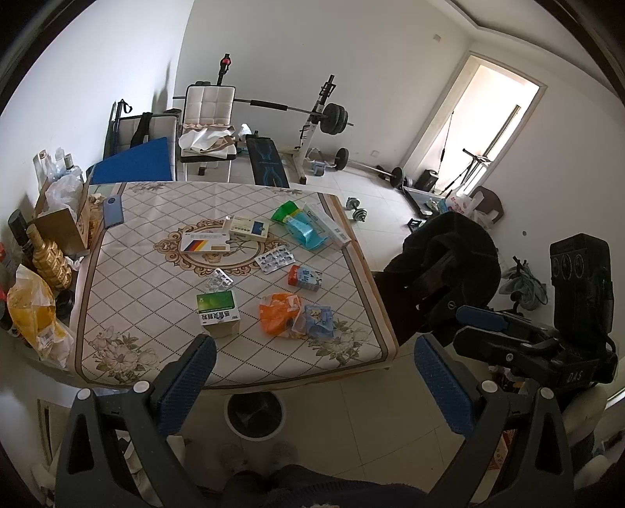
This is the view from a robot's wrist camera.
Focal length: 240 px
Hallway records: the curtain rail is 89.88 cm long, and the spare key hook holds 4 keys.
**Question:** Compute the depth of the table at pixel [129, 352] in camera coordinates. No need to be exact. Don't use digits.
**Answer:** three hundred ninety-four millimetres

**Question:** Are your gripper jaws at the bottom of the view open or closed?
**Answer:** Wide open

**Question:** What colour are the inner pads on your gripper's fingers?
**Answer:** The inner pads are dark blue.

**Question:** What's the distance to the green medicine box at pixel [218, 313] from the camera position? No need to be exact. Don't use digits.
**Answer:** four hundred sixty-four millimetres

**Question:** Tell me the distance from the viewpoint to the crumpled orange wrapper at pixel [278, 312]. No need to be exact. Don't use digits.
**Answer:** five hundred fifty-seven millimetres

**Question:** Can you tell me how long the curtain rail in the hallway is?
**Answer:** The curtain rail in the hallway is 89.88 cm long.

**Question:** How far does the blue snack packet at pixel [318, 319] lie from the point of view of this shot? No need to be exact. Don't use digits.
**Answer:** five hundred eighty-nine millimetres

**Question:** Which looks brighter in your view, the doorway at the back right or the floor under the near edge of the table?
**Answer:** The doorway at the back right looks much brighter.

